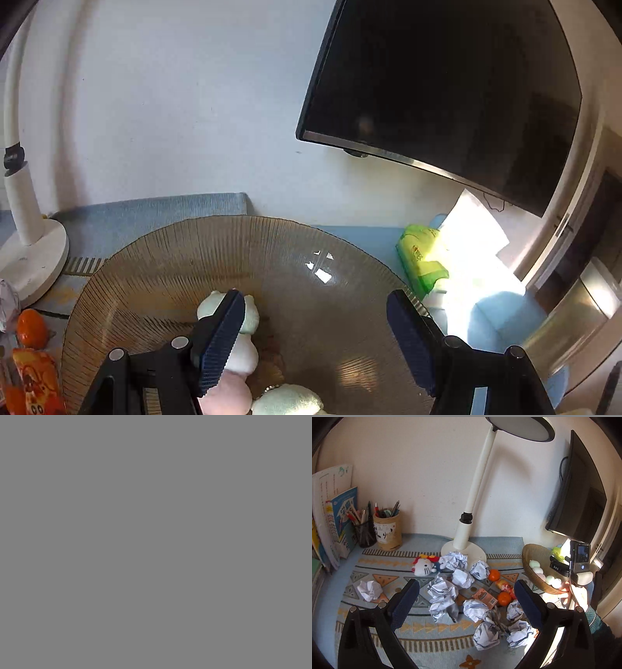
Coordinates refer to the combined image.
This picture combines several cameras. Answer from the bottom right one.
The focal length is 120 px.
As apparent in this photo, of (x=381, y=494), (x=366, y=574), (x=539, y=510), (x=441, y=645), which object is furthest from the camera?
(x=539, y=510)

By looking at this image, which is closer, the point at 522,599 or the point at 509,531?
the point at 522,599

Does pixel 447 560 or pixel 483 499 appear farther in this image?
pixel 483 499

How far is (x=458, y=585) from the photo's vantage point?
28.9 centimetres

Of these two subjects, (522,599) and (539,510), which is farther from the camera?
(539,510)

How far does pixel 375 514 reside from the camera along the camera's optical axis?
282 mm

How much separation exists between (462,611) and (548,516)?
612 mm

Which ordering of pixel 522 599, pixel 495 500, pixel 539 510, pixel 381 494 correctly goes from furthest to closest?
1. pixel 539 510
2. pixel 495 500
3. pixel 381 494
4. pixel 522 599

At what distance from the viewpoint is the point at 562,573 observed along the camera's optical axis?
26.0 centimetres

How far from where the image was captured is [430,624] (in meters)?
0.21

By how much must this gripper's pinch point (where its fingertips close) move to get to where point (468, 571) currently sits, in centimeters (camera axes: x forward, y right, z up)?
(19.8, 0.8, -3.6)

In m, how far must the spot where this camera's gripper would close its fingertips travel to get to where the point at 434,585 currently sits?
0.15

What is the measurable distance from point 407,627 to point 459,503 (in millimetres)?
400

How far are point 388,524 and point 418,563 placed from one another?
5.92 inches

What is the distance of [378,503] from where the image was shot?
1.050 ft

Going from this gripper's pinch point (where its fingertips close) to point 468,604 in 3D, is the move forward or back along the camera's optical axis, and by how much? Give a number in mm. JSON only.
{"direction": "forward", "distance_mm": 97}

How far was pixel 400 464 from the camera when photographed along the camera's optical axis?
26.9 centimetres

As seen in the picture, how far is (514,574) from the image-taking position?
399 millimetres

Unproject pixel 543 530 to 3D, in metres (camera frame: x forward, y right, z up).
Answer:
(0.570, 0.448, 0.092)

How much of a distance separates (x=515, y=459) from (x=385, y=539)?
0.53m

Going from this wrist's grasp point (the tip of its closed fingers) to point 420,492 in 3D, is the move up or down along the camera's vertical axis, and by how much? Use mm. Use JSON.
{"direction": "up", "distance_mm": 212}

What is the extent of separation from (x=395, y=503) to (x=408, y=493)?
63 mm

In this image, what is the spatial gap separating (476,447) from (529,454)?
0.22m

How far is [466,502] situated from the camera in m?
0.40

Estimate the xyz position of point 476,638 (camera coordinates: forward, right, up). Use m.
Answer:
(0.177, 0.021, -0.176)

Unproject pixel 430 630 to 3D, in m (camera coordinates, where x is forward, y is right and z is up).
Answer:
(0.196, -0.073, -0.177)

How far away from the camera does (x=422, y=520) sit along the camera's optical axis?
409mm
